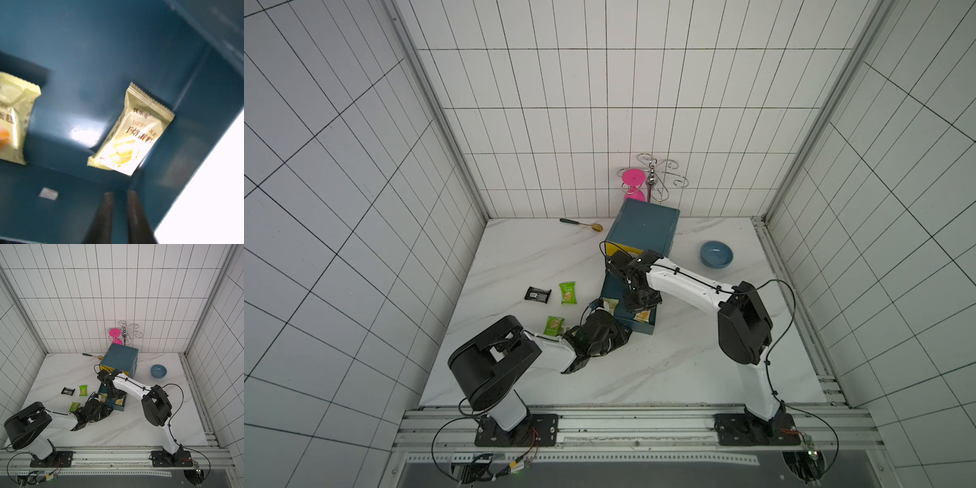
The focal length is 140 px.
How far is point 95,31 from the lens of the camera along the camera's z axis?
117mm

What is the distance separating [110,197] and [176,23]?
143 mm

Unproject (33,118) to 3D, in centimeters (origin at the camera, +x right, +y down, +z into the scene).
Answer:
(-8.7, -0.3, 13.3)

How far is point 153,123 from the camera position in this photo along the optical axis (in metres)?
0.14

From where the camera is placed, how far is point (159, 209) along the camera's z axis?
126 millimetres

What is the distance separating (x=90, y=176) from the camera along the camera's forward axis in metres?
0.16

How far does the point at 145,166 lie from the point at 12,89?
14.7 centimetres

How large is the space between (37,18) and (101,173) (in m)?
0.15

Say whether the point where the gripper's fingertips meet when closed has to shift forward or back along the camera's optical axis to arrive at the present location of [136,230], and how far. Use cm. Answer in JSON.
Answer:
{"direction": "back", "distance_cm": 3.3}

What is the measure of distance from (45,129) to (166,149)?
0.12m

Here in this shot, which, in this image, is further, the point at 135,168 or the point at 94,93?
the point at 135,168

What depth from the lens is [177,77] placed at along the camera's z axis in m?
0.14

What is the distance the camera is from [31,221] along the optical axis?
0.365ft

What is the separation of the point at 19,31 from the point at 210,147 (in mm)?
172

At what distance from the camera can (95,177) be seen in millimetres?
162

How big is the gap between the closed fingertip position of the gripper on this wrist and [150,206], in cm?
5.8

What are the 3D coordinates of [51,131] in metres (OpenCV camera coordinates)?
(-0.072, 0.009, 0.139)

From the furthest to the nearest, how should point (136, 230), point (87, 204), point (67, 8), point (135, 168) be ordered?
point (135, 168)
point (87, 204)
point (67, 8)
point (136, 230)

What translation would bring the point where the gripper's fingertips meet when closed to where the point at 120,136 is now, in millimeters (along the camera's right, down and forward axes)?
(-1, -38, 40)

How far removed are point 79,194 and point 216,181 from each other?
0.18 metres

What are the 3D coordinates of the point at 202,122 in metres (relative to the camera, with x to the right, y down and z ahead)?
(0.066, 0.000, 0.113)

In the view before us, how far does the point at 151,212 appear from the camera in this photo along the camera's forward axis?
13.3 cm

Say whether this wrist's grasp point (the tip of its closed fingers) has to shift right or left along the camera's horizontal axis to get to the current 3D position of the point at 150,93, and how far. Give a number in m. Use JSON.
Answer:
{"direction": "right", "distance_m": 0.029}

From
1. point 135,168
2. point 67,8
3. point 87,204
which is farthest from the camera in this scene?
point 135,168

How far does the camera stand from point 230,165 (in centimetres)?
18.5

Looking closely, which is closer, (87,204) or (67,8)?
(67,8)

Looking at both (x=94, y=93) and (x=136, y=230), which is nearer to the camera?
(x=136, y=230)
